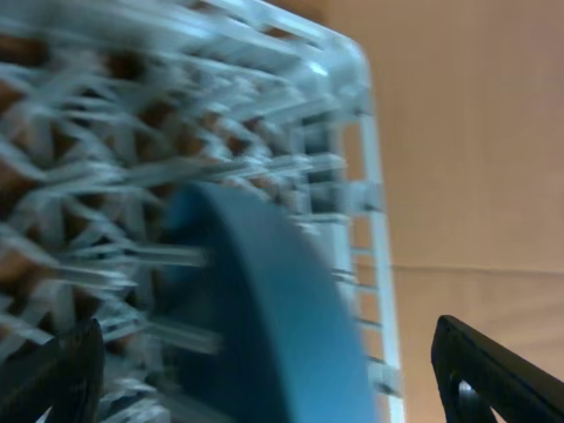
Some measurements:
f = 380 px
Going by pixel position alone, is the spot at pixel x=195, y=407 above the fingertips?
No.

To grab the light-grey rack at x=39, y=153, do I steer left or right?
Left.

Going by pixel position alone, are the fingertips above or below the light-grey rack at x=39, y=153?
Below.

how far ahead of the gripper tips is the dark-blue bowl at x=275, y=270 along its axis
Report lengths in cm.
4.7 cm.

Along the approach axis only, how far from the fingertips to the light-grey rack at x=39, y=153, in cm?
15.4 cm.

